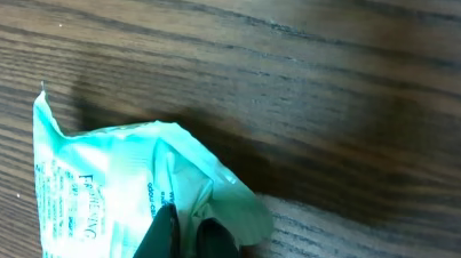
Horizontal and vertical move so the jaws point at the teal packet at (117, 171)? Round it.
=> The alignment correction needed for the teal packet at (117, 171) in the end effector's frame is 2 centimetres to the left and 0 centimetres up.
